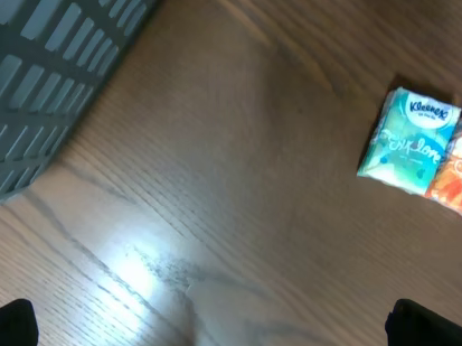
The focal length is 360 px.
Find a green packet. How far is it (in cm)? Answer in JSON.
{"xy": [418, 119], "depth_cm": 28.2}
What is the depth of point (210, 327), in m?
0.340
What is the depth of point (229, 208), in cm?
32.7
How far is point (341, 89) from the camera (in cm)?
31.1
